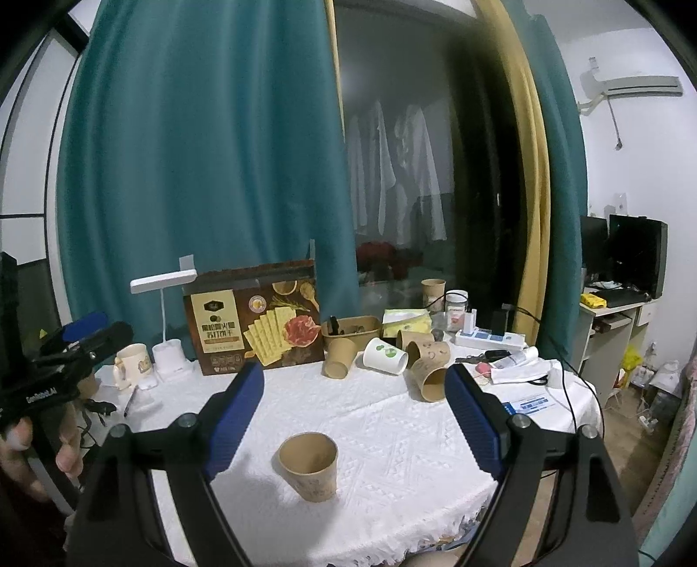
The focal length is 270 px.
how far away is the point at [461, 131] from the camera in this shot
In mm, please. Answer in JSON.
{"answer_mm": 1114}
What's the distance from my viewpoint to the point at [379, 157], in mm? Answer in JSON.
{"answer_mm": 1117}
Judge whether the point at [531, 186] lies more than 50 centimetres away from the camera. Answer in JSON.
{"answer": true}
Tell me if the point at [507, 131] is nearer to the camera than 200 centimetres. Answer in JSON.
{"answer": true}
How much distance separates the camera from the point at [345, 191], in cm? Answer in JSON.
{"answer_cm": 65.4}
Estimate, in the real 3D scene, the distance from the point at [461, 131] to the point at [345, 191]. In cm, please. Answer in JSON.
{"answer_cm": 93.7}
